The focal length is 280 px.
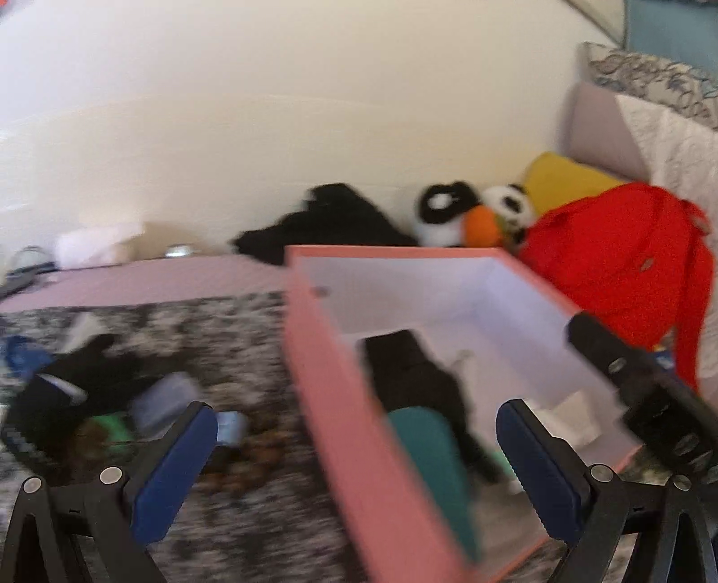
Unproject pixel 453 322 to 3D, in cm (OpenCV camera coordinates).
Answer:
(15.3, 3.9, 47.4)

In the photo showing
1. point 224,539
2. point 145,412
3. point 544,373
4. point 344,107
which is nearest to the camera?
point 224,539

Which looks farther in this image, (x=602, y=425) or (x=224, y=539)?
(x=602, y=425)

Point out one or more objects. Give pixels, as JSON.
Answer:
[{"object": "clear plastic container", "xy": [163, 401]}]

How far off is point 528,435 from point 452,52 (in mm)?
772

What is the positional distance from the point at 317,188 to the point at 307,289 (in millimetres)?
420

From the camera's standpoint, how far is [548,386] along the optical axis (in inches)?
13.83

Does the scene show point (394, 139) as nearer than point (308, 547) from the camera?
No

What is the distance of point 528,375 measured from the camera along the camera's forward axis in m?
0.384

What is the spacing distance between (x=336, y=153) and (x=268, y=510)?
62.2 cm

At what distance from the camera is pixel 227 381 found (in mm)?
318

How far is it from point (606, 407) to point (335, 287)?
0.365 m

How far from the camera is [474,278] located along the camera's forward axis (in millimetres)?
440

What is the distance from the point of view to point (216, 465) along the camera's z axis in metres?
0.222

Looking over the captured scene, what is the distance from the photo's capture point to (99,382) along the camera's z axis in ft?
0.700

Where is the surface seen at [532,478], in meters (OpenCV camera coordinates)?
(0.055, 0.056, 0.073)

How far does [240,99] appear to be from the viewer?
1.566 feet

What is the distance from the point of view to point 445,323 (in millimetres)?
471
